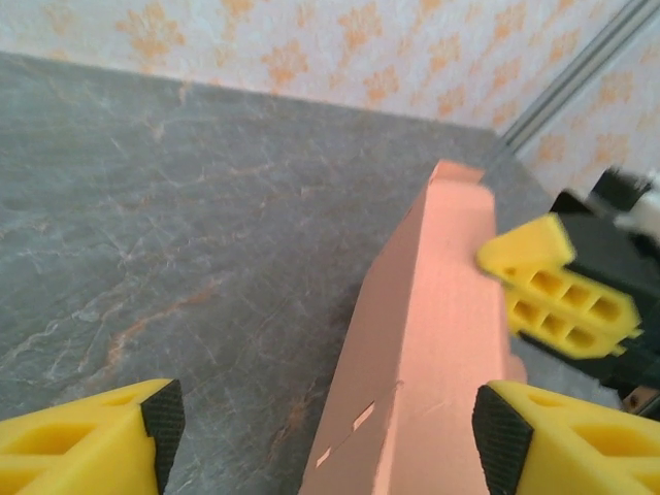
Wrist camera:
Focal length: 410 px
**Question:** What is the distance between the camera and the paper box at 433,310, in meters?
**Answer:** 0.161

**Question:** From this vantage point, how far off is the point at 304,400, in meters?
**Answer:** 0.262

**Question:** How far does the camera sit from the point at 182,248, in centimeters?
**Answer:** 29.1

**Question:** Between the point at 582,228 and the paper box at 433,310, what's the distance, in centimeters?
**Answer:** 7.9

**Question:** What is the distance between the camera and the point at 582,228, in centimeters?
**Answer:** 17.7

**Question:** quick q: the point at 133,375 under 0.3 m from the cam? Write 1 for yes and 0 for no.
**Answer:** 1

